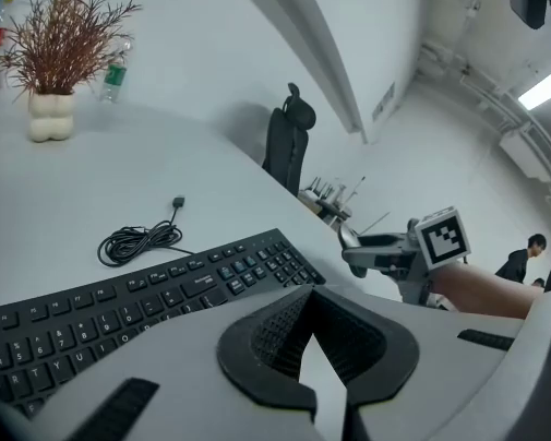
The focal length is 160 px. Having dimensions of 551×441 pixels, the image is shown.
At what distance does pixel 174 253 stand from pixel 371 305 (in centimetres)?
19.9

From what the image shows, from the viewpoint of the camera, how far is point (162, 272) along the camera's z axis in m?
0.144

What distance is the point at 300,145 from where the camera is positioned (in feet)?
2.998

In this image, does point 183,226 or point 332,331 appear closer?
point 332,331

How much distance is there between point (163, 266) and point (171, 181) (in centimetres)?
18.7

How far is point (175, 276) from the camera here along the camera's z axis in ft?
0.489

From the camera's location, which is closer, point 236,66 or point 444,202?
point 236,66

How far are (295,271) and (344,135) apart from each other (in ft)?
6.993

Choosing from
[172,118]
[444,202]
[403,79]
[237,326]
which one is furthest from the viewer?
[444,202]

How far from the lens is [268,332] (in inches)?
2.75

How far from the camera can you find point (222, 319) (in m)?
0.072

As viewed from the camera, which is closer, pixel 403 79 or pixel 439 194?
pixel 403 79

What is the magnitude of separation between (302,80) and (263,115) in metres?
0.357

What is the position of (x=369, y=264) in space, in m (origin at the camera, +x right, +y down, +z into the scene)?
(0.144, 0.073, 0.228)

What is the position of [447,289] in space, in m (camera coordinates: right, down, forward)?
(0.253, 0.115, 0.158)

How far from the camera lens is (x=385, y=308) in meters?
0.065

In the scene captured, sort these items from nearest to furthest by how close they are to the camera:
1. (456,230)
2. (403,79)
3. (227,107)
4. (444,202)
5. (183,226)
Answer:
(456,230)
(183,226)
(227,107)
(403,79)
(444,202)

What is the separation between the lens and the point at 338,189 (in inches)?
94.67

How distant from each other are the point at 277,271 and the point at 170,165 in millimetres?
298

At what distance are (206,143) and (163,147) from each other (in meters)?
0.187

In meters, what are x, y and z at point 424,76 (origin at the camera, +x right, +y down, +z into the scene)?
(2.347, -2.389, 1.410)

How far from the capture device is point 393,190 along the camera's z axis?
87.70 inches

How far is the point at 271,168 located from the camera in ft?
2.283
